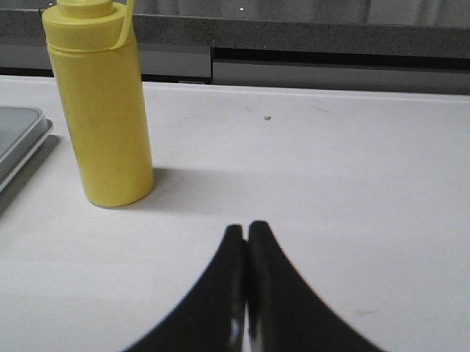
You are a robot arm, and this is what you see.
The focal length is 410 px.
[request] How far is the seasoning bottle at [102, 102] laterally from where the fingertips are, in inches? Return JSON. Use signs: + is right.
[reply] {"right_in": -4.4}
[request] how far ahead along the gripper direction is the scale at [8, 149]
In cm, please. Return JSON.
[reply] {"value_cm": 24.7}
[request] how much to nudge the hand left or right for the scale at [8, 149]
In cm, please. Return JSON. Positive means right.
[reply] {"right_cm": -21.9}
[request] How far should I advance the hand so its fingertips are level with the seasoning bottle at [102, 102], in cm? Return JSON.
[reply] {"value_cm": 19.7}
